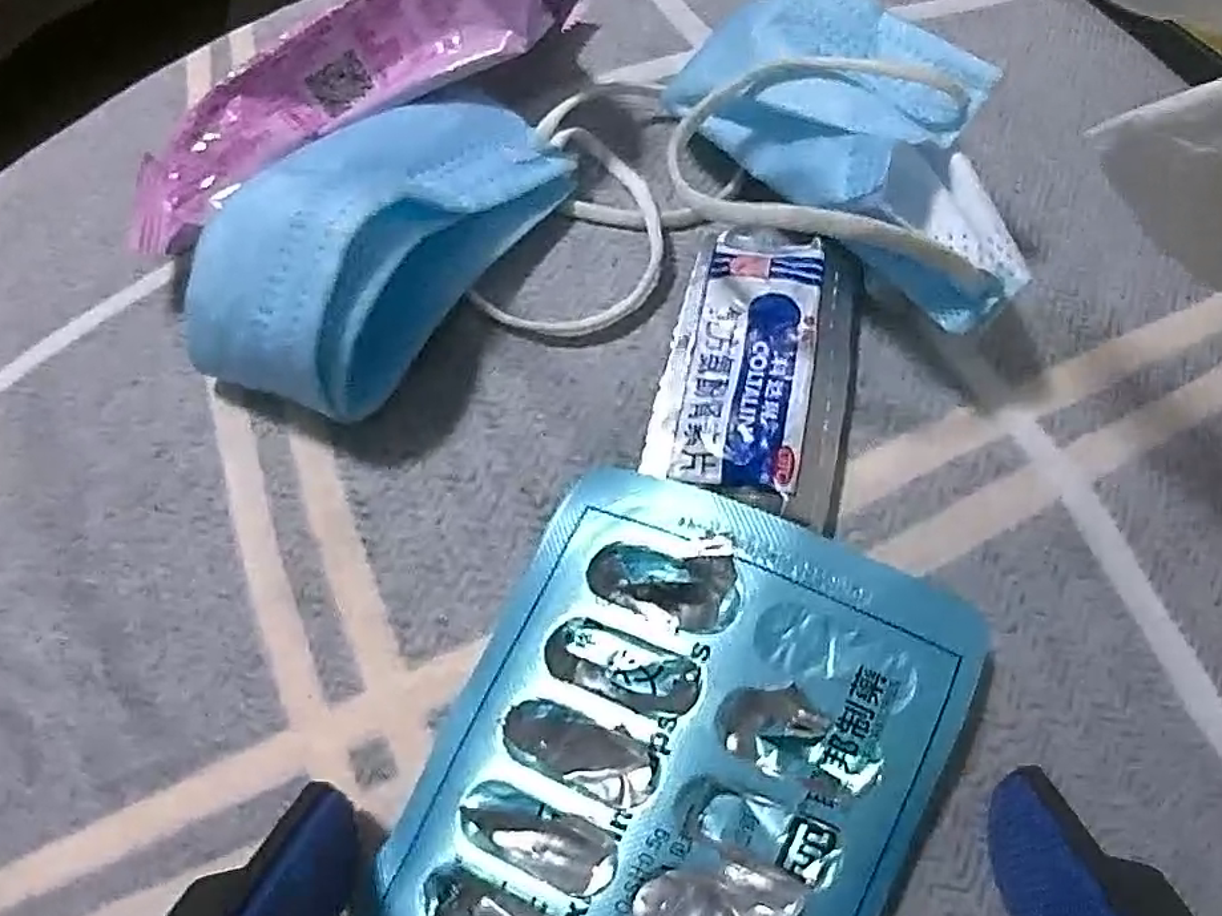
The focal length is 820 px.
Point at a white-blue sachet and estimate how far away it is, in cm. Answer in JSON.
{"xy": [753, 362], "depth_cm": 13.3}
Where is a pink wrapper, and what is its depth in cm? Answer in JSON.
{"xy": [357, 71], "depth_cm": 15.1}
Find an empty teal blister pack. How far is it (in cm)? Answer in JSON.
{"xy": [660, 855], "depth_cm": 10.6}
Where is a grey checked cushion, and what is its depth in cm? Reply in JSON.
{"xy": [8, 535], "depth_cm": 13.4}
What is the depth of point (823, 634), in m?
0.115
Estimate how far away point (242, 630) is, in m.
0.128
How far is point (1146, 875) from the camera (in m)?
0.081
